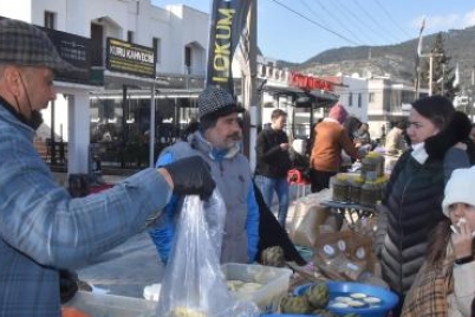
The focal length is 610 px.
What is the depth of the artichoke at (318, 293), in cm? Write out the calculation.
Edge pixels: (317, 281), (317, 309)
Physical span ~ 14.0 cm
Span in the image = 309 - 281 = 28 px
Distance from the camera = focal length * physical span / span in the image = 610 * 14.0 / 28 = 305.0 cm
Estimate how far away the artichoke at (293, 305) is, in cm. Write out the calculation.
Edge pixels: (280, 304), (310, 306)
Physical span ~ 14.3 cm
Span in the image = sqrt((310 - 280)**2 + (306 - 304)**2) = 30 px
Distance from the camera = focal length * physical span / span in the image = 610 * 14.3 / 30 = 290.8 cm
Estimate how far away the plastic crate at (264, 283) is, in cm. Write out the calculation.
Edge pixels: (224, 272), (292, 272)
Physical span ~ 37.0 cm
Span in the image = 292 - 224 = 68 px
Distance from the camera = focal length * physical span / span in the image = 610 * 37.0 / 68 = 331.9 cm
